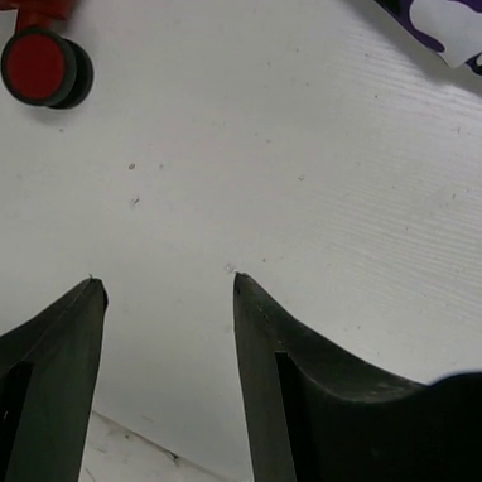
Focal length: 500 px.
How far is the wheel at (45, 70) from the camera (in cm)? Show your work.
Physical span ≈ 6.7 cm
Edge pixels: (4, 50), (88, 92)
Span in pixels = √((88 - 4)² + (92 - 50)²) = 94 px
Distance from the camera = focal length × physical span / span in pixels = 500 × 6.7 / 94 = 35.6 cm
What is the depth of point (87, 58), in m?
0.382
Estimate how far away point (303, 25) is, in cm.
33.4
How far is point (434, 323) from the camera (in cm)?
32.4
